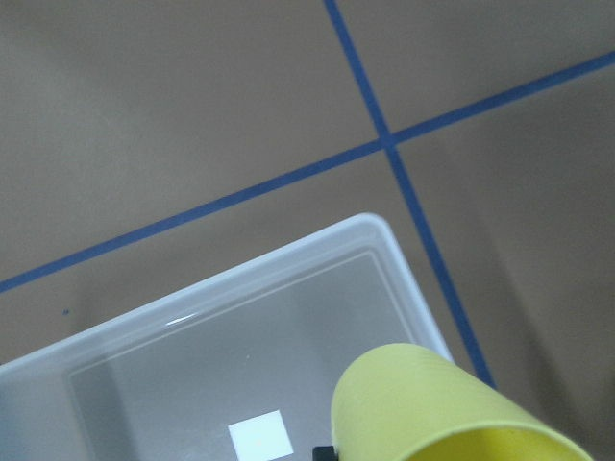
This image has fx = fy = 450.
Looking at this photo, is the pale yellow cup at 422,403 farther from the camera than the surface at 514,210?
nope
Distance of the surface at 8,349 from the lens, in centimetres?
40.3 cm
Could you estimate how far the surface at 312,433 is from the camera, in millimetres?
348 mm
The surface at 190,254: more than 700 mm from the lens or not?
nope
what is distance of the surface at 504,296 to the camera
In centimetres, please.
33.4 cm
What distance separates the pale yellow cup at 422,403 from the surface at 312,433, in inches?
9.6 in
